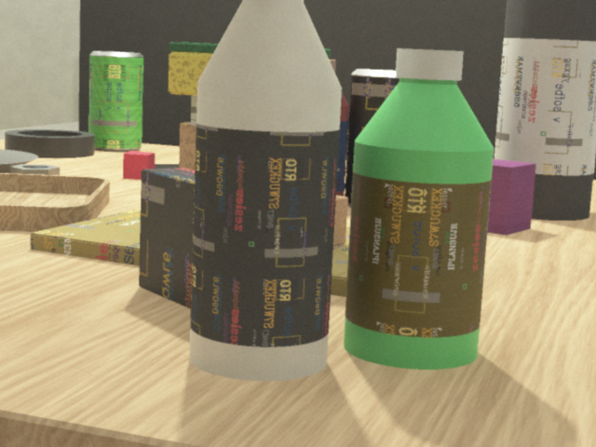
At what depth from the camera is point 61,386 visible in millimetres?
428

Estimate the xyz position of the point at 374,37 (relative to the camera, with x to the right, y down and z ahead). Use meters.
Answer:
(0.104, -0.252, 1.428)

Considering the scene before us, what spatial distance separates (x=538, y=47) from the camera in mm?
900

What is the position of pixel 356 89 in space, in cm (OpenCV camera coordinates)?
(5.1, -11.6, 91.4)

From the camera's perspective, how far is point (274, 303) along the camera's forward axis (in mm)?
441

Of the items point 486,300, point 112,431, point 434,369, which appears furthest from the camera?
point 486,300

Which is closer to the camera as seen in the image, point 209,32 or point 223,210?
point 223,210

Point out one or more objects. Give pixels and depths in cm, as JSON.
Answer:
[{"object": "cube", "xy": [137, 164], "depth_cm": 105.5}, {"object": "can", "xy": [115, 101], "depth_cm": 128.4}]

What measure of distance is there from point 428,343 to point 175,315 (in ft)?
0.470

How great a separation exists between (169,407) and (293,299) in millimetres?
72

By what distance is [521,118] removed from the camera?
0.917 meters

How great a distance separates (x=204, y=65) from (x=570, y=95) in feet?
1.230

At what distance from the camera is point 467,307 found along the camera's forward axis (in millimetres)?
478

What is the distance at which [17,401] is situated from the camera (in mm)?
407

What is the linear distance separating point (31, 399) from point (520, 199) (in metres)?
0.527

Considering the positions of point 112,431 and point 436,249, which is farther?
point 436,249

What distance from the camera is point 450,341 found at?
0.475m

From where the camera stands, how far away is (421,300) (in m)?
0.468
